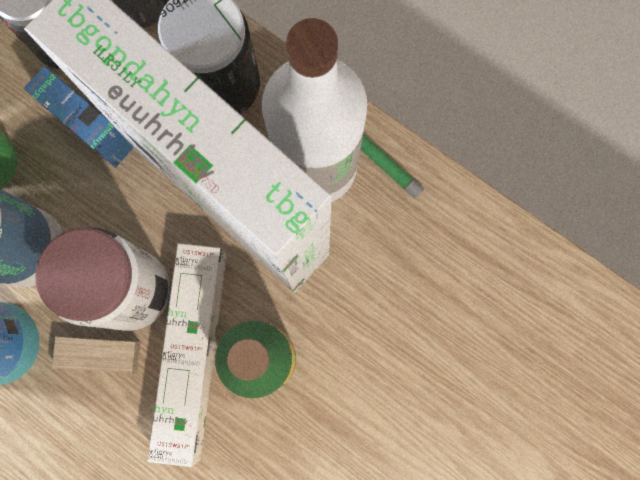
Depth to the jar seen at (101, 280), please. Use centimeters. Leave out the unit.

58.6

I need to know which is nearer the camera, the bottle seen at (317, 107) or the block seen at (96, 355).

bottle

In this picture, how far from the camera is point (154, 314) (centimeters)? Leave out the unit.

70.5

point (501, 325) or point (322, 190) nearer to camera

point (322, 190)

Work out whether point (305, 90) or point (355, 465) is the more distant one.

point (355, 465)

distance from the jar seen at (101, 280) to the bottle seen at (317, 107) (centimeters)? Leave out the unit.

20.9

